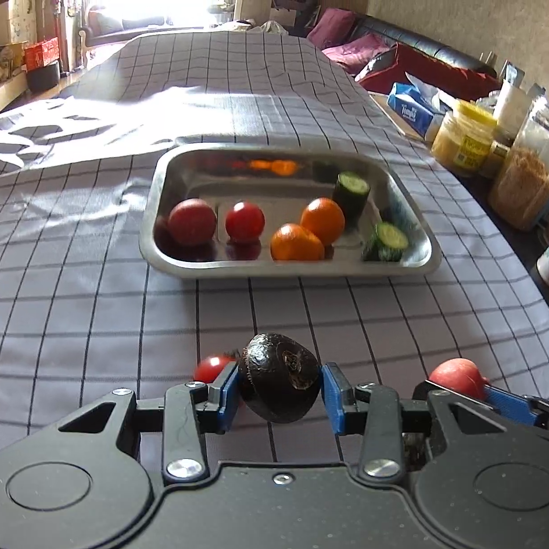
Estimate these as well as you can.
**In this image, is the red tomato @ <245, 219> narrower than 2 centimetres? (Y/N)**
N

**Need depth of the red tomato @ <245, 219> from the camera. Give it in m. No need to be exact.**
0.27

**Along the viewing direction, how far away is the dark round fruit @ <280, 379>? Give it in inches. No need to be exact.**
5

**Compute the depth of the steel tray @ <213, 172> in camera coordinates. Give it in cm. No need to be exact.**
32

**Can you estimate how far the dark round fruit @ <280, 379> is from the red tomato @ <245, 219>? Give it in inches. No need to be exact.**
7

